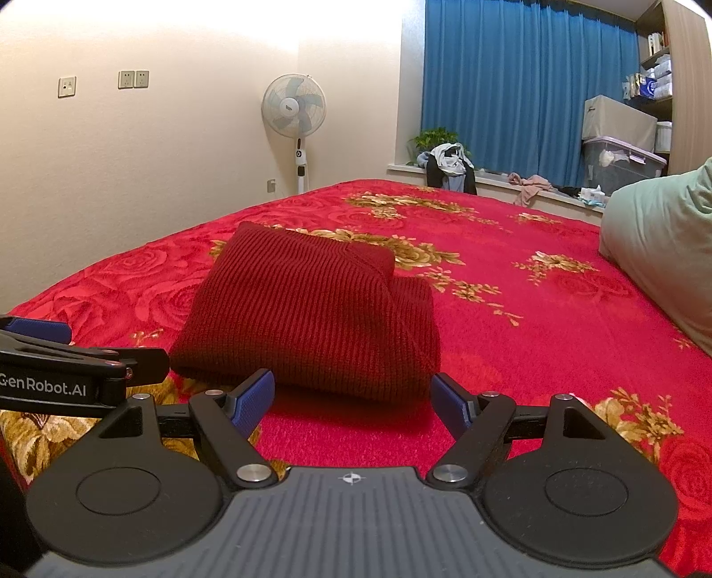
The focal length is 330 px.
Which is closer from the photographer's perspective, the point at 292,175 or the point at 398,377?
the point at 398,377

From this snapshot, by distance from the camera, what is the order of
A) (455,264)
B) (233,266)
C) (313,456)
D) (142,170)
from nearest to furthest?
(313,456) → (233,266) → (455,264) → (142,170)

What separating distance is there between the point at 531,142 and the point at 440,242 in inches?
84.08

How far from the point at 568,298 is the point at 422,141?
6.619 ft

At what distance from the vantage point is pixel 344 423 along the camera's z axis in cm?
28.1

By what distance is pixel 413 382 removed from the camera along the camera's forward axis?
262mm

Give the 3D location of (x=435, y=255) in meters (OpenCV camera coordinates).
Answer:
(0.180, -0.092, 0.703)

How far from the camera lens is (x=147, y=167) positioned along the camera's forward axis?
1351mm

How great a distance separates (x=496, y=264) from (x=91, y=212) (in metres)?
1.610

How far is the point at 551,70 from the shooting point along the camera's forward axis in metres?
1.827

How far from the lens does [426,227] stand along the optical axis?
916 millimetres

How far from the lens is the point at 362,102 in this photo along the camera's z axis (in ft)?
6.569

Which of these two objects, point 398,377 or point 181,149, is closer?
point 398,377

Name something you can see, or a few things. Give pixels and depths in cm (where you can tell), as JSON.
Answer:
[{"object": "shelf", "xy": [654, 80]}, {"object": "windowsill", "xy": [499, 183], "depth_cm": 192.0}]

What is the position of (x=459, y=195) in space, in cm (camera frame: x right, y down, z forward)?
(50.8, -48.8, 147.8)

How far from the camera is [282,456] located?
0.803 ft

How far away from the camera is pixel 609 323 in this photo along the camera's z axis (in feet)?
1.570

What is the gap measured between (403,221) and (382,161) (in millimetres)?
1401
